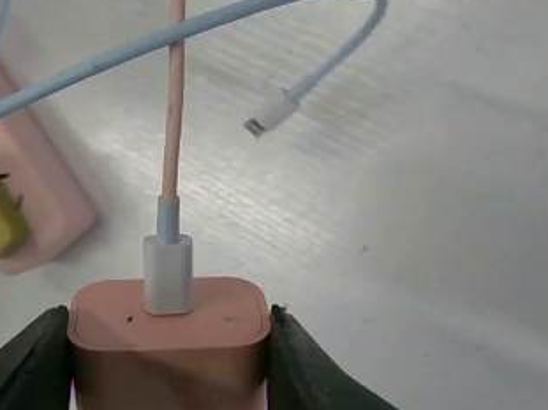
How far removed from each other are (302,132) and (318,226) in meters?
0.04

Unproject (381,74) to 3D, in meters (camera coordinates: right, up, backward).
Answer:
(0.038, 0.047, -0.260)

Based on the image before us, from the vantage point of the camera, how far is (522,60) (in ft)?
0.81

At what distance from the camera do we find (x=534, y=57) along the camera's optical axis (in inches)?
9.60

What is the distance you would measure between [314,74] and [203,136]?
0.170 ft

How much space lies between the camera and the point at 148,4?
286 millimetres

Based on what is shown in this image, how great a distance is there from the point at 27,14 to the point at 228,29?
9.9 centimetres

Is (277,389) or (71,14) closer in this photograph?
(277,389)

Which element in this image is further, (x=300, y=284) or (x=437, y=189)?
(x=300, y=284)

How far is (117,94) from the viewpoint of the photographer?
0.29 metres

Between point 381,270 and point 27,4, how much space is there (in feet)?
0.64

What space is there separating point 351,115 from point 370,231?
0.04 m

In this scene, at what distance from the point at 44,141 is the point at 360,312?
15.5 centimetres

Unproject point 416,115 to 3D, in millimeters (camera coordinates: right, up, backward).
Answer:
(50, 32, -258)

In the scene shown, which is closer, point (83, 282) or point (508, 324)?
point (508, 324)

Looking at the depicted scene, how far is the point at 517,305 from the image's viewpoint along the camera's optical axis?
25.4 cm

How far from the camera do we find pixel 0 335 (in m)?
0.33

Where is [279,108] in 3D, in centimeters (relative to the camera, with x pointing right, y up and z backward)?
(0.1, 3.7, -27.3)

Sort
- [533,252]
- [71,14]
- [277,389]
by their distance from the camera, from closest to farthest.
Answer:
[277,389] < [533,252] < [71,14]

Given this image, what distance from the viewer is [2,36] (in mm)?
311

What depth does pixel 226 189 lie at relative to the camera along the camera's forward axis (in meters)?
0.28

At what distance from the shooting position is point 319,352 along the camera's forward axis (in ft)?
0.38

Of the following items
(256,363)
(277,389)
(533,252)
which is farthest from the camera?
(533,252)
